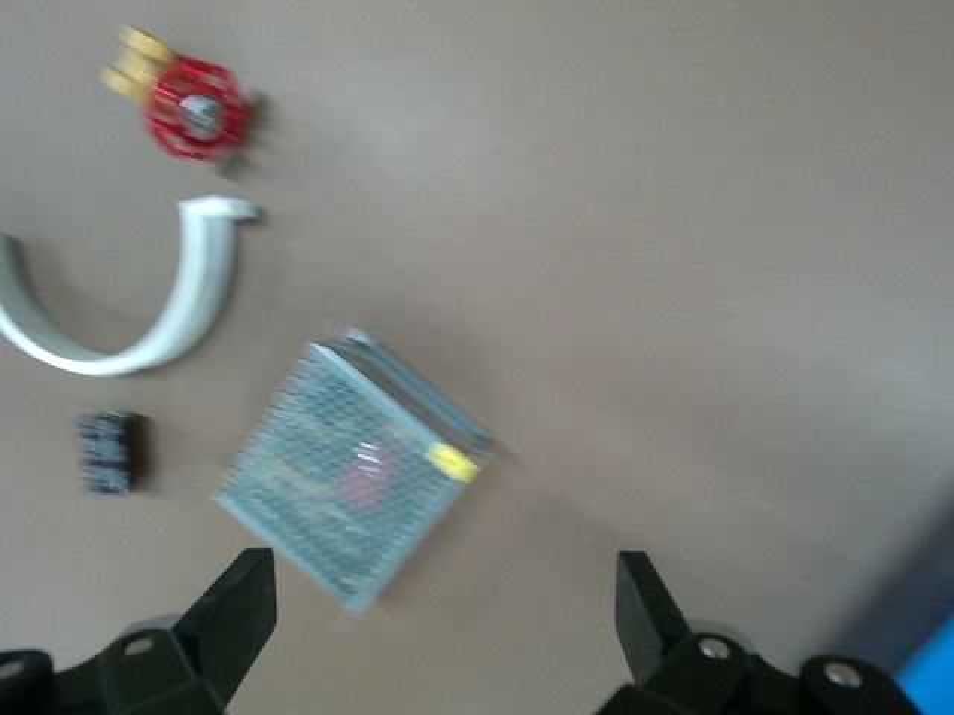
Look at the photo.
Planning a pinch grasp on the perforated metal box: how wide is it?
10.3 centimetres
